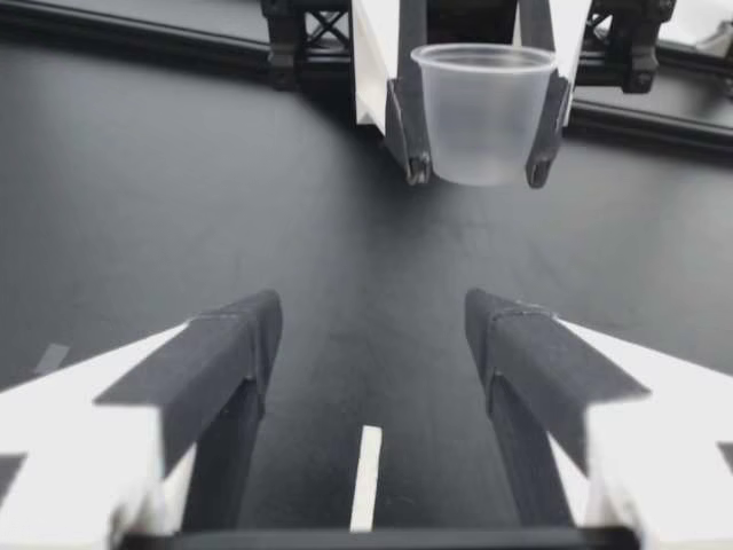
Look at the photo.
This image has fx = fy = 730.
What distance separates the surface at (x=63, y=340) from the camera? Looks like 35.6 cm.
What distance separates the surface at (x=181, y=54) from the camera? Looks like 59.1 cm.
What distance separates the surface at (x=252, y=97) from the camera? Looks like 55.8 cm.
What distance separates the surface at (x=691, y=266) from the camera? Looks like 47.5 cm.
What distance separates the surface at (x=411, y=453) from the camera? Looks like 33.7 cm.
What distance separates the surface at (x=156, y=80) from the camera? Looks like 55.8 cm.
